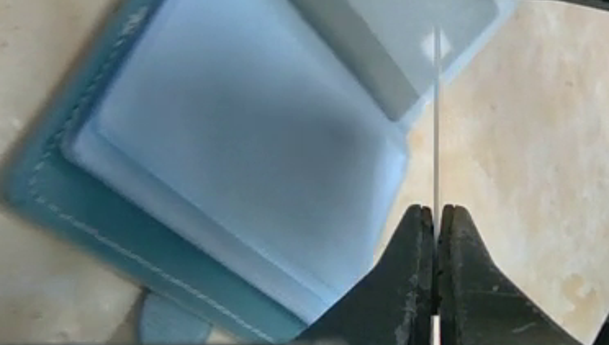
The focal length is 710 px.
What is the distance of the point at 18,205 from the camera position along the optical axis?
0.471 ft

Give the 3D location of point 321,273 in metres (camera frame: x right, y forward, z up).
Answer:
(0.005, 0.195, -0.027)

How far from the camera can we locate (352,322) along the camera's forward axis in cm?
8.7

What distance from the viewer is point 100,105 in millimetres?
148

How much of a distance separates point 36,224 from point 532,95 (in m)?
0.24

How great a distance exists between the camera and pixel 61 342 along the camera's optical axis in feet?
0.51

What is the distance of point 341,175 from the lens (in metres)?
0.20

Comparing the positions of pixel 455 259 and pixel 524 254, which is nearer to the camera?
pixel 455 259

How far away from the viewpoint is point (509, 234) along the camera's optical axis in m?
0.30

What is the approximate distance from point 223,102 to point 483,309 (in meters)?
0.10

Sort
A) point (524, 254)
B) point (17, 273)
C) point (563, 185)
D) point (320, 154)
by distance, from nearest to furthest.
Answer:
point (17, 273), point (320, 154), point (524, 254), point (563, 185)

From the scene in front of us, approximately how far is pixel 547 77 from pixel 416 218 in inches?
9.14

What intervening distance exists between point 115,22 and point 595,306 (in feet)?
1.04

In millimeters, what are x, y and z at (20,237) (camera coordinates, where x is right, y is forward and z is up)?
(-53, 148, -12)

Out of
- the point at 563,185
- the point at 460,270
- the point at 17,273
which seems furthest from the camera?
the point at 563,185

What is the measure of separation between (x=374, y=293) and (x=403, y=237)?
2.5cm

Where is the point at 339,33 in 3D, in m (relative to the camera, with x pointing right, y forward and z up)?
(0.011, 0.203, 0.040)

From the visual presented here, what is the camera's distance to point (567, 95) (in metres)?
0.35

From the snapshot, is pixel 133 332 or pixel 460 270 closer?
pixel 460 270

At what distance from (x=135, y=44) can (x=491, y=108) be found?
0.584ft

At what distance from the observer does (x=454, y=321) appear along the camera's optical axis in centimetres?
8.5

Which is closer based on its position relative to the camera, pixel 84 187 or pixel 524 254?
pixel 84 187

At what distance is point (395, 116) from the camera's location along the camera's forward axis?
228 mm
